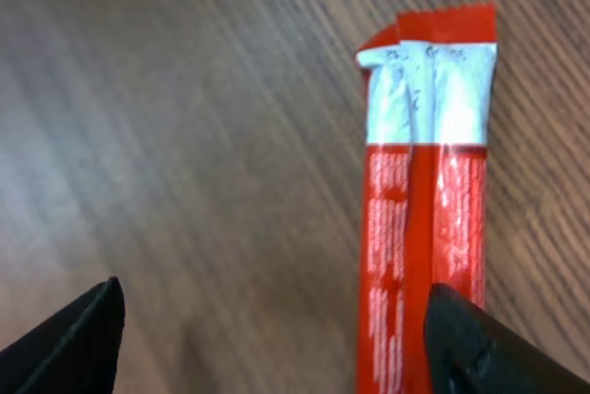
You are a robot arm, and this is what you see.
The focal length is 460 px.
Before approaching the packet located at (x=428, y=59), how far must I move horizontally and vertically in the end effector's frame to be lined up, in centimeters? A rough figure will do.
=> right 4 centimeters, up 4 centimeters
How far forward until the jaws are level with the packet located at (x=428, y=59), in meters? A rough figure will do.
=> 0.04 meters
